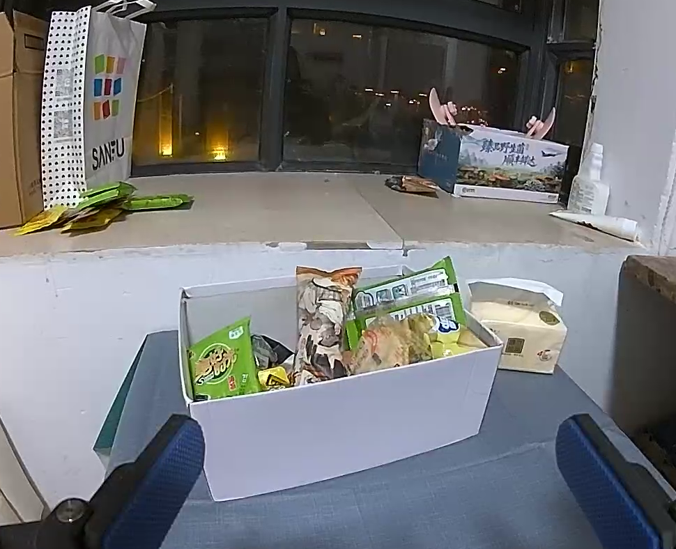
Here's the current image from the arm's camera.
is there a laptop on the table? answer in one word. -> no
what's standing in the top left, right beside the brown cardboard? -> it's a white shopping bag with black dots on its side and colourful squares on the front.
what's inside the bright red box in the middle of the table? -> the box in the middle is actually white, and it holds a bunch of packaged snacks or food packets.
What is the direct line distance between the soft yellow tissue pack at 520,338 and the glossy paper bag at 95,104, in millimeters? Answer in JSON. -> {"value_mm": 872}
